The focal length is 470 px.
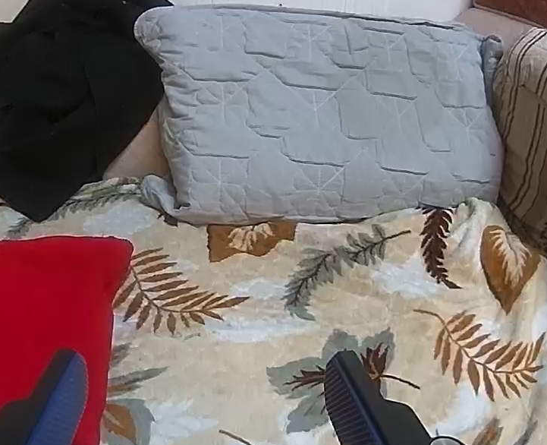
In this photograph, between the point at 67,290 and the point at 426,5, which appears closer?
the point at 67,290

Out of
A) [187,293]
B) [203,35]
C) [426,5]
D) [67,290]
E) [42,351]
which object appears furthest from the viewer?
[426,5]

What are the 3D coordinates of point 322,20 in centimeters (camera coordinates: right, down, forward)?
(8.7, -32.7, 71.0)

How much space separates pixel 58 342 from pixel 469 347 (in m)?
0.437

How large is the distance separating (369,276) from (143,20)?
52.0cm

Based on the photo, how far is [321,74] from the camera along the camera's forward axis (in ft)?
2.279

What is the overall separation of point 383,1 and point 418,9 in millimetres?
91

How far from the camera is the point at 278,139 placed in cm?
65.3

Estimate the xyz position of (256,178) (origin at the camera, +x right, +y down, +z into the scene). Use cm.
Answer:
(-2.2, -6.0, 63.3)

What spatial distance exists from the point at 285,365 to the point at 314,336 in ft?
0.177

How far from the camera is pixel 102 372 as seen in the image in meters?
0.376

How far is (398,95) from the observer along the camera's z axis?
0.717 metres

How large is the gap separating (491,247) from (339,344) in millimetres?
291

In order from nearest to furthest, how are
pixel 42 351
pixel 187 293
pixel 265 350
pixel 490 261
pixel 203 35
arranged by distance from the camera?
pixel 42 351
pixel 265 350
pixel 187 293
pixel 490 261
pixel 203 35

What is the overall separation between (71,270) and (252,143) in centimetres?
30.7

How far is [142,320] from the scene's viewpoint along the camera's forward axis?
49.0 centimetres

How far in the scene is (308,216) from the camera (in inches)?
25.87

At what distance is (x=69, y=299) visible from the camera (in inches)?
16.60

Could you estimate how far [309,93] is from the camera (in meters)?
0.685

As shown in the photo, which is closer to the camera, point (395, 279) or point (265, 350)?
point (265, 350)

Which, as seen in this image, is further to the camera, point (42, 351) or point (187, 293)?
point (187, 293)

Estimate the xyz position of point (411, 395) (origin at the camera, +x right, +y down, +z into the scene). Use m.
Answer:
(0.142, 0.169, 0.432)

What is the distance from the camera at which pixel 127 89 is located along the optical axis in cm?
71.7
